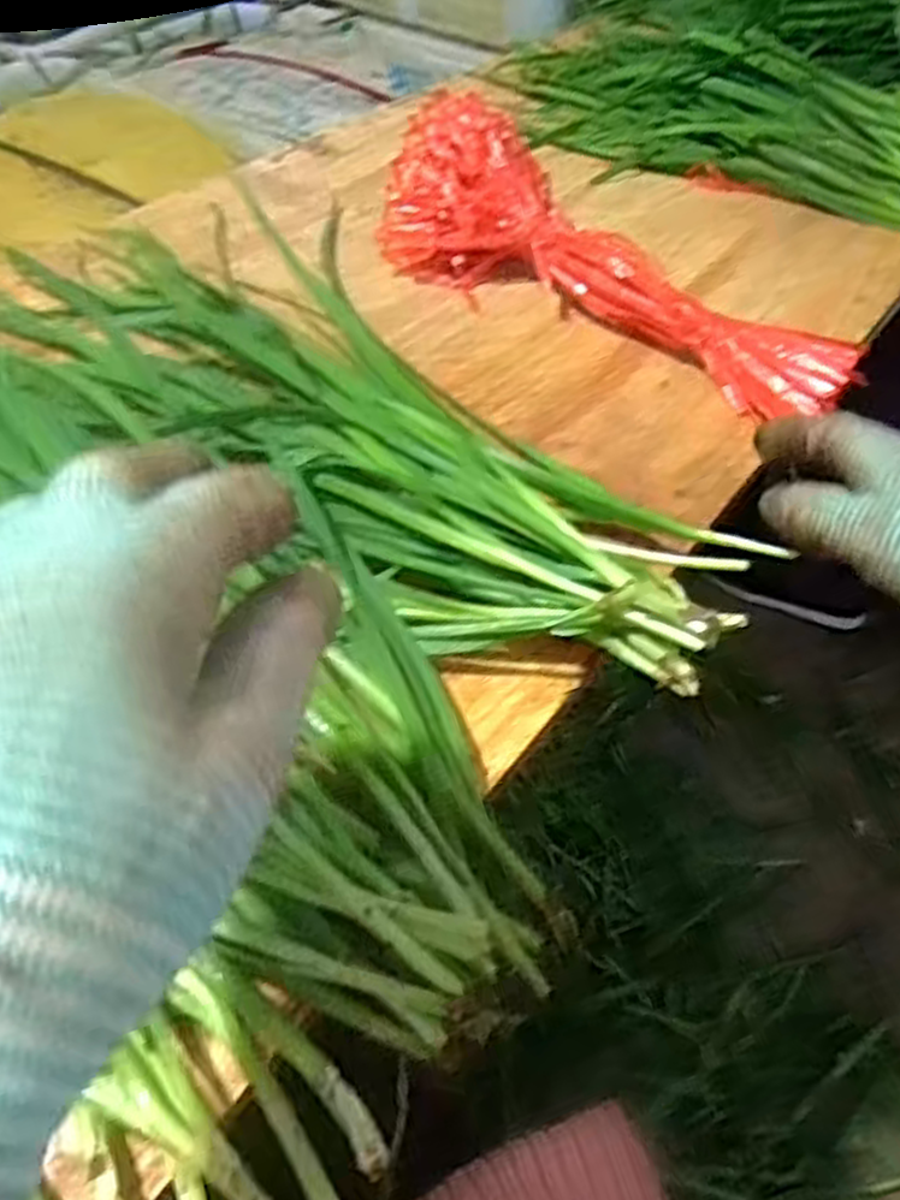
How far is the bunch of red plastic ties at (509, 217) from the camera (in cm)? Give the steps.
Endpoints: (407, 122), (831, 405)
Physical span: about 30.0 cm
Apparent span = sqrt((831 - 407)^2 + (405 - 122)^2) = 510 px
Focal length: about 940 px
Depth = focal length * physical span / apparent span = 940 * 30.0 / 510 = 55.3 cm
